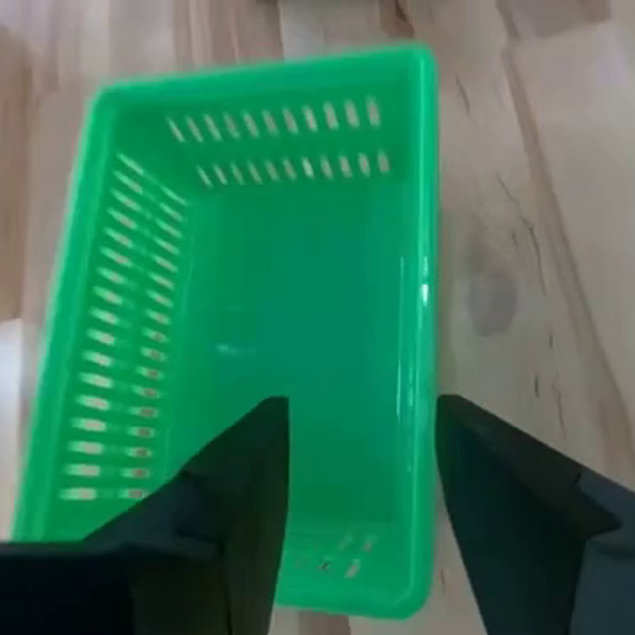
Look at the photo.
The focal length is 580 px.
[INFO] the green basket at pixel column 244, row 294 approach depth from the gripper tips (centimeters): 13
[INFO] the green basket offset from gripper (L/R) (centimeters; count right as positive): -4
